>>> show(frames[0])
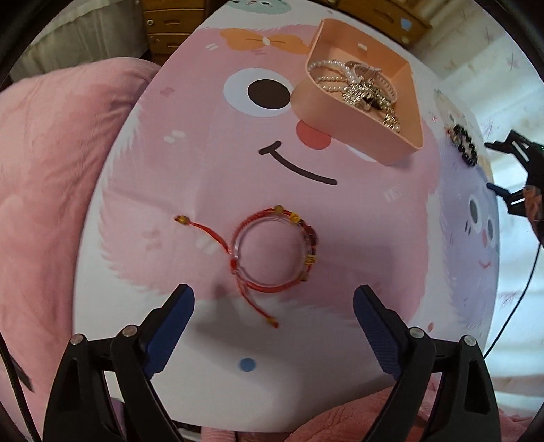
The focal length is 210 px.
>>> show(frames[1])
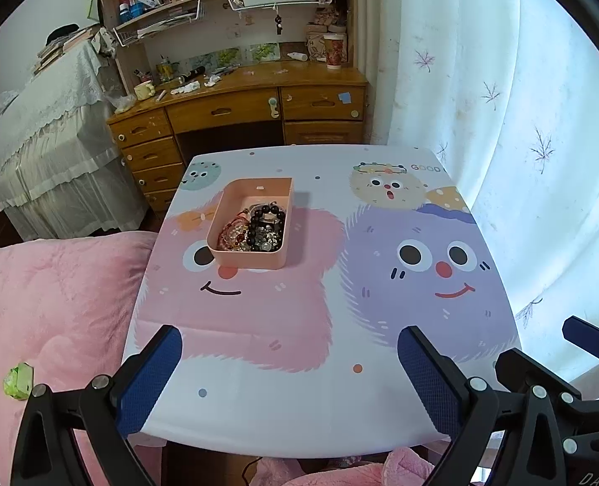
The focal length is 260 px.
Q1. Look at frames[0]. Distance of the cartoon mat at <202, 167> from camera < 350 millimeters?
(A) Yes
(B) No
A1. A

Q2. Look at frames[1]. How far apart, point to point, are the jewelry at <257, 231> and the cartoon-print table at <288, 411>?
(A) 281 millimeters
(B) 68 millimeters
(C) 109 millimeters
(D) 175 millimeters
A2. A

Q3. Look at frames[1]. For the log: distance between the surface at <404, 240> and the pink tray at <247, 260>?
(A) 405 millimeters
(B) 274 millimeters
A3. B

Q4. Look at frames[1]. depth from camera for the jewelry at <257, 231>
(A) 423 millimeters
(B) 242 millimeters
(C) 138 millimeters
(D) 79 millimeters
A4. A

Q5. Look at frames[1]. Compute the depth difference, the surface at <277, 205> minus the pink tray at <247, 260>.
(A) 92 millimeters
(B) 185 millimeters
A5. A

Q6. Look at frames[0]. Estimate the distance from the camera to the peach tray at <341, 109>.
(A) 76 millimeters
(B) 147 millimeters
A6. B

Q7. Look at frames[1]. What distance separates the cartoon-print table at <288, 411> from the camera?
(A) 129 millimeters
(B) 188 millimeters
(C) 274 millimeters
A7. C

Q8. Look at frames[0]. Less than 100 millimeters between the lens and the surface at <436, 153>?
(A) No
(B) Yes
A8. A

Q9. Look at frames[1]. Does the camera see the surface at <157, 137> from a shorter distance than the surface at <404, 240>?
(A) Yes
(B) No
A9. B

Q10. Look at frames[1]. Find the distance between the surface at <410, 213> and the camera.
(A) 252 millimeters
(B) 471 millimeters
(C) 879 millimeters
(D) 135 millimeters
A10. B

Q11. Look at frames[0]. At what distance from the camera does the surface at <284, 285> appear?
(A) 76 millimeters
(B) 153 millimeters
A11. B

